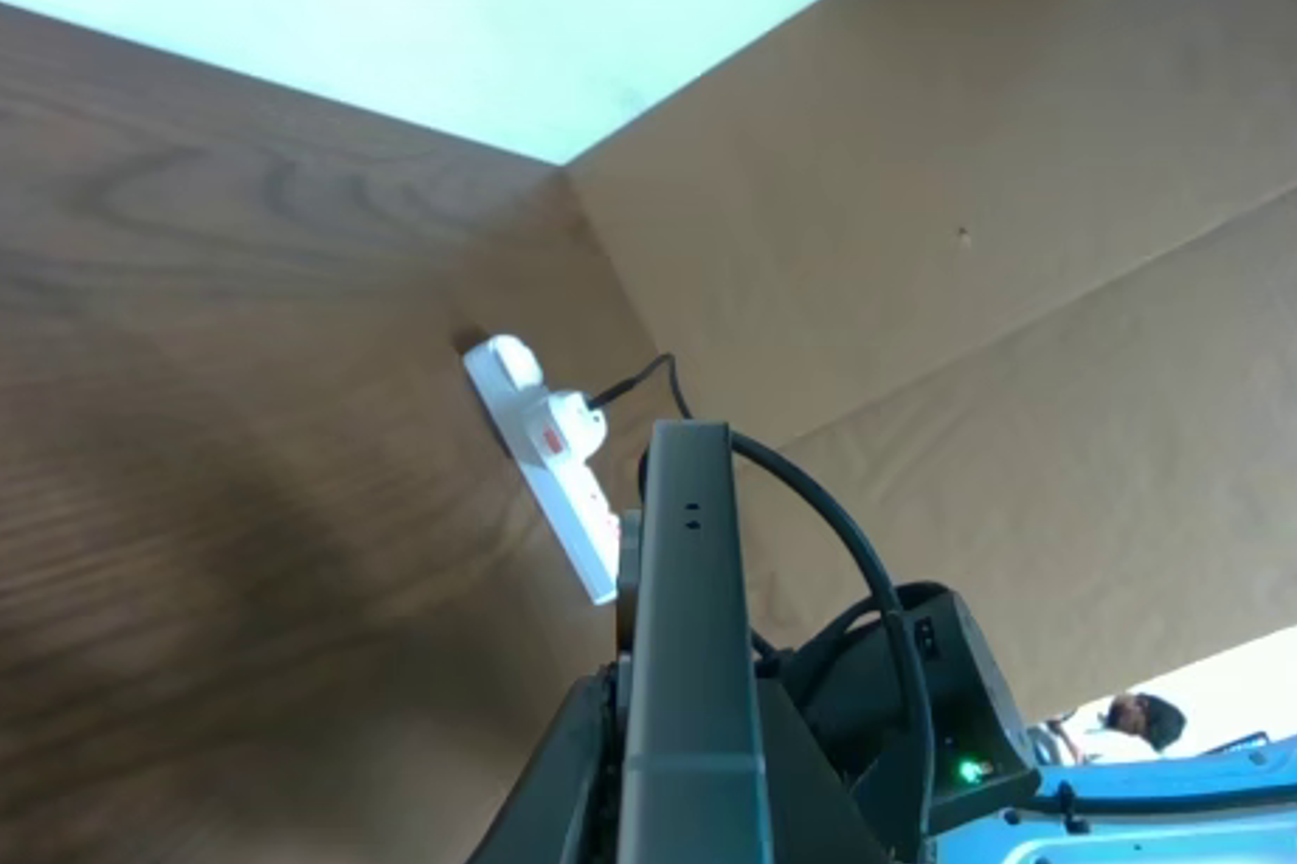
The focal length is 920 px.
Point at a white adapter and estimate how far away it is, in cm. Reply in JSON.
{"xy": [552, 432], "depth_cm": 64.1}
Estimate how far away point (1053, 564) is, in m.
0.996
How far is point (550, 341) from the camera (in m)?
0.821
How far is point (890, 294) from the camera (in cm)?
100.9
